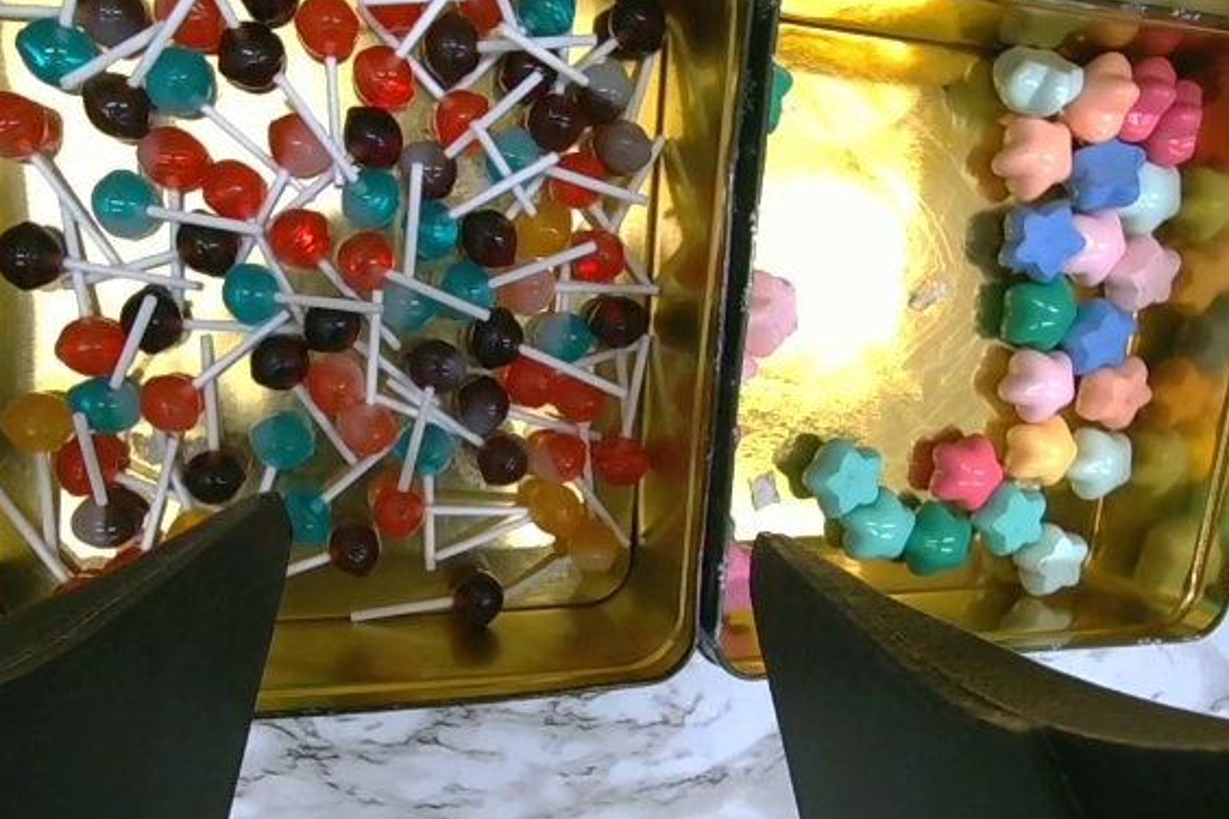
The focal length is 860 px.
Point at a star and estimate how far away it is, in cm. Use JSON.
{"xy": [1051, 563], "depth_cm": 27.6}
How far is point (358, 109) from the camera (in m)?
0.203
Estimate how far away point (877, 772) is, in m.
0.091
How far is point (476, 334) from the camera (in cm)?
21.9
